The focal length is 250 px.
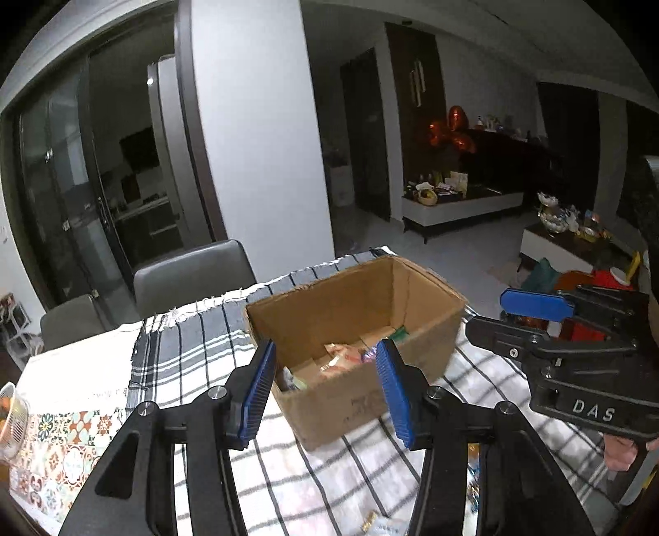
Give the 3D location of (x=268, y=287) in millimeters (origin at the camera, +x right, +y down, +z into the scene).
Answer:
(-147, 18, 632)

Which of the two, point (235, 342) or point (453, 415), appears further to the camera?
point (235, 342)

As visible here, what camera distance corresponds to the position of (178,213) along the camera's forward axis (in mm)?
1362

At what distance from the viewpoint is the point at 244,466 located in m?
0.258

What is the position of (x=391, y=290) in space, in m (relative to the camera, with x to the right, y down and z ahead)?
(0.107, 0.017, 0.406)

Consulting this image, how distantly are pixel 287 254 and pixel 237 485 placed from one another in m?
1.338

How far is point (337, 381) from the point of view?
0.209 meters

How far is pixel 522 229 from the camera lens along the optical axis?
95.82 inches

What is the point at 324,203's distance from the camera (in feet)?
4.677

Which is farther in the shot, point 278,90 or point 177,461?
point 278,90

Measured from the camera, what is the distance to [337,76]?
105.19 inches

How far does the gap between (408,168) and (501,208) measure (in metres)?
1.392

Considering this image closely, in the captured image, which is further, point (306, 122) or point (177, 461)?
point (306, 122)

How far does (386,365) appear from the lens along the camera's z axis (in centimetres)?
9.9

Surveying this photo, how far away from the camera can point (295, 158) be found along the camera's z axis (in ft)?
4.060

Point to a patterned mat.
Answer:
(61, 445)

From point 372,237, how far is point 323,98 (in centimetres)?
219.5

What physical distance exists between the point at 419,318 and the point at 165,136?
5.145 feet
